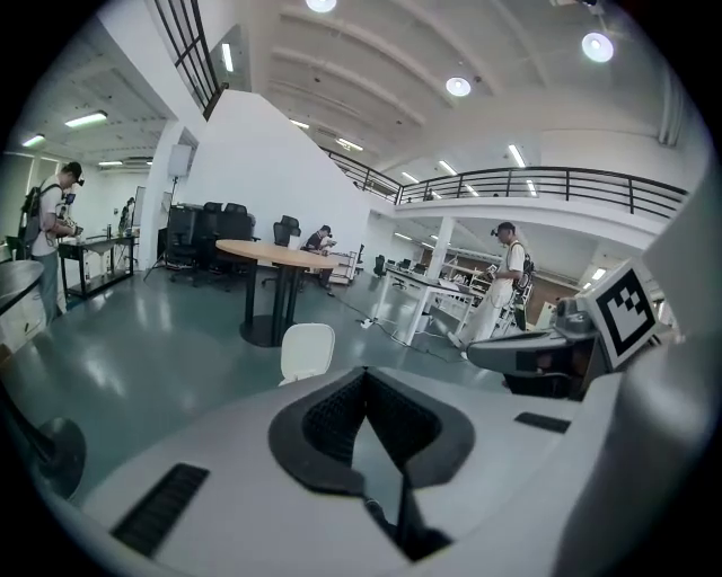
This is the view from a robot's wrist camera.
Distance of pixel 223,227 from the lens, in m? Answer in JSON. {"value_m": 1.84}
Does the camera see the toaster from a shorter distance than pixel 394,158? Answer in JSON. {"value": null}
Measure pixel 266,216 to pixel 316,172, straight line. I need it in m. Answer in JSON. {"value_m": 1.21}
